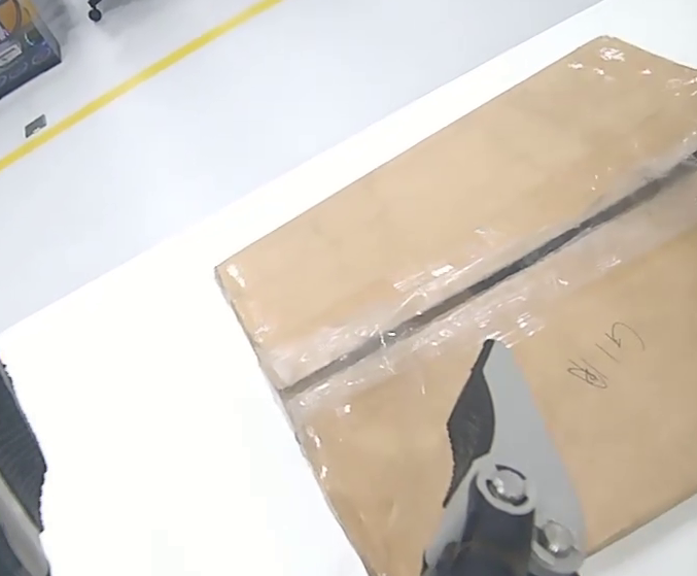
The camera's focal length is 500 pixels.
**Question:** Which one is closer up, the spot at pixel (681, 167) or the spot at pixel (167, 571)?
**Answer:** The spot at pixel (681, 167).

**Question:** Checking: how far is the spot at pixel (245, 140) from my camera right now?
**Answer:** Approximately 1.66 metres.

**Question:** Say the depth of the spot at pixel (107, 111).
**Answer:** Approximately 1.97 metres.

